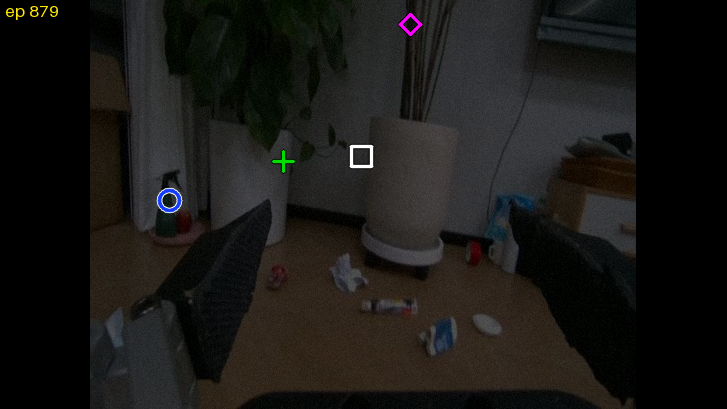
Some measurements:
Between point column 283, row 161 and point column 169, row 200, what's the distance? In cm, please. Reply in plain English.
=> That's roughly 49.6 centimeters.
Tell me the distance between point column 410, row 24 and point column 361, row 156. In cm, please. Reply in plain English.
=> Close to 65.1 centimeters.
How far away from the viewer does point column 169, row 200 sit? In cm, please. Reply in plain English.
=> Maybe 118.6 centimeters.
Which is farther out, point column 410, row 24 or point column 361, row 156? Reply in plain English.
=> That's point column 361, row 156.
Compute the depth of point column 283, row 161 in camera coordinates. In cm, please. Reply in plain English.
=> Its depth is about 128.1 centimeters.
